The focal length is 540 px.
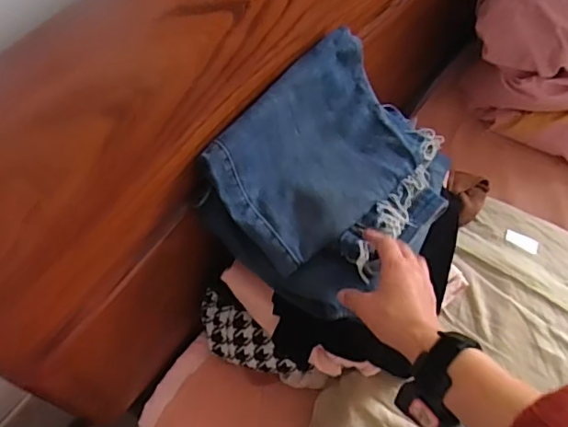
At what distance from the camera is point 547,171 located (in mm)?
1042

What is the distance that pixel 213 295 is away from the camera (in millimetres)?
796

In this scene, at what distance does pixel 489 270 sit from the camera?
82.1 centimetres

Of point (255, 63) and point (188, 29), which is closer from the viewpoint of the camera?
point (188, 29)

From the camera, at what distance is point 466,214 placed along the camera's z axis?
2.833 feet

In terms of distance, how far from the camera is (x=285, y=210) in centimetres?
66.7

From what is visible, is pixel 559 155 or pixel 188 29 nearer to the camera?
pixel 188 29

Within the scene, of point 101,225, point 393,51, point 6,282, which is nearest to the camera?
point 6,282

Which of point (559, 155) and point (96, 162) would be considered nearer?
point (96, 162)

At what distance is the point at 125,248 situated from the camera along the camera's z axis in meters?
0.630

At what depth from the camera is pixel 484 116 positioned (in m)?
1.055

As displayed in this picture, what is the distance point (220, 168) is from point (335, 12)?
279 mm

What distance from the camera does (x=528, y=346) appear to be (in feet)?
2.527

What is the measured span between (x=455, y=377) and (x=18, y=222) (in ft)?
1.256

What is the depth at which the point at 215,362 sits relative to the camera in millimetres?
852

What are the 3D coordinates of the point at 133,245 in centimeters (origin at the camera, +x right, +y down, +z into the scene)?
(-17.9, 3.8, 64.9)

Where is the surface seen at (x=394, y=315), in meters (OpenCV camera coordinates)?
(0.096, 0.088, 0.473)

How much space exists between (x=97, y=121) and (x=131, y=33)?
3.24 inches

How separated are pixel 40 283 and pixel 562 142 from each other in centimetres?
91.1

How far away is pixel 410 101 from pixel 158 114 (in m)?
0.653

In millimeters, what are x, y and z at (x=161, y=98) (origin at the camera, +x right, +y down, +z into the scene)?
(-118, -111, 523)

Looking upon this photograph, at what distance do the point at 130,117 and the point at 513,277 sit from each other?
0.610 metres

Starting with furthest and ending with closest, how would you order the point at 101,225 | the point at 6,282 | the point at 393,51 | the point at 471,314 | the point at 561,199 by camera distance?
the point at 561,199, the point at 393,51, the point at 471,314, the point at 101,225, the point at 6,282
